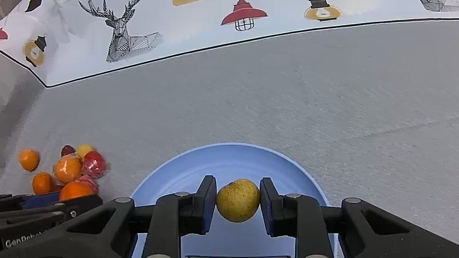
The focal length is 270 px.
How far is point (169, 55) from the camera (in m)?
0.44
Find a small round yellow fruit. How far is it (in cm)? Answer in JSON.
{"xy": [237, 199], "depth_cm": 12.5}
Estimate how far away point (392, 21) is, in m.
0.38
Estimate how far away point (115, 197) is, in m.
0.28
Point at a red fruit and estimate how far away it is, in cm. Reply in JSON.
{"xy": [93, 162], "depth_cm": 29.6}
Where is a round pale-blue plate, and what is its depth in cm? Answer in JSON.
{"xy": [229, 162], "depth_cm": 26.6}
